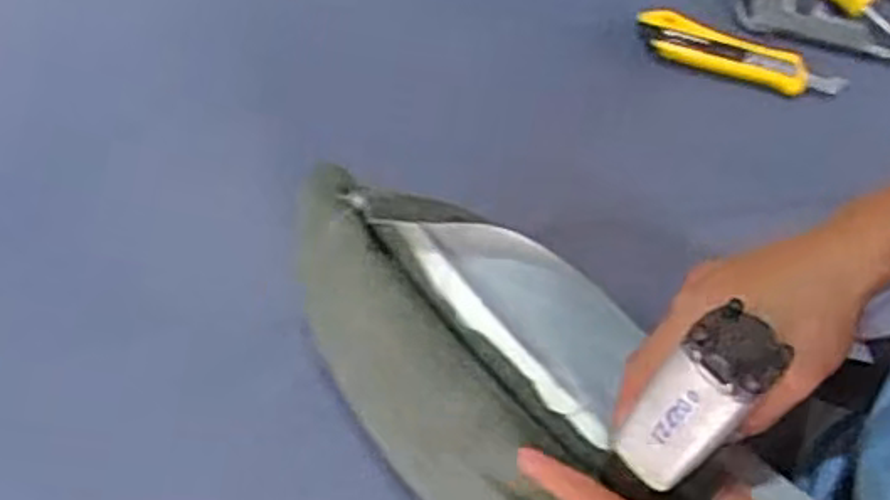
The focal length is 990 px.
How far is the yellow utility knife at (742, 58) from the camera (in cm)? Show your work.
Opposite edges: (636, 22), (839, 93)
Real size parallel to the image plane ≈ 16.9 cm
Size in the image = √((839 - 636)² + (93 - 22)²) = 215 px
Distance from the camera = focal length · real size / size in the image = 990 · 16.9 / 215 = 77.8 cm
